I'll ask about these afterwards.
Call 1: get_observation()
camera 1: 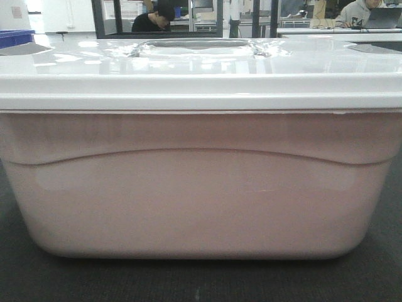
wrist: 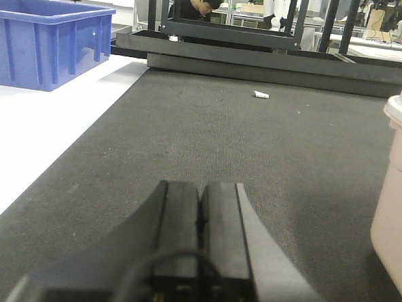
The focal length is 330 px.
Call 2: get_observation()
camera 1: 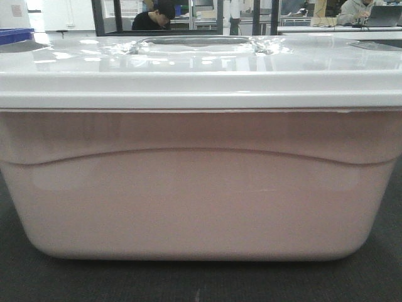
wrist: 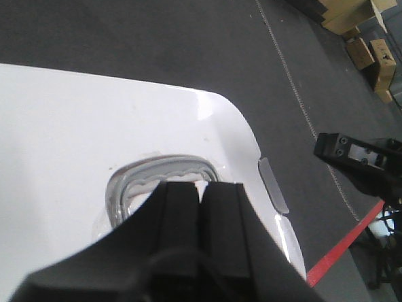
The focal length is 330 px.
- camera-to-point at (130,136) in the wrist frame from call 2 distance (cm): 25
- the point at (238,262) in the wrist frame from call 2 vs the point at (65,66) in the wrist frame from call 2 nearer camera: point at (238,262) in the wrist frame from call 2
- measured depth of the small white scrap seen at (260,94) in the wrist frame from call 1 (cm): 82
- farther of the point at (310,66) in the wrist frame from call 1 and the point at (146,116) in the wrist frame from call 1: point at (310,66) in the wrist frame from call 1
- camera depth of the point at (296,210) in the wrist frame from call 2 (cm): 73
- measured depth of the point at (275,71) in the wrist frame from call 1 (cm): 93
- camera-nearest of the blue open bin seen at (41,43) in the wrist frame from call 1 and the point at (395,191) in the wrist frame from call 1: point at (395,191) in the wrist frame from call 1
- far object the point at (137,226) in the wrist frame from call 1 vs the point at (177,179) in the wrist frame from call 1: point at (177,179) in the wrist frame from call 1
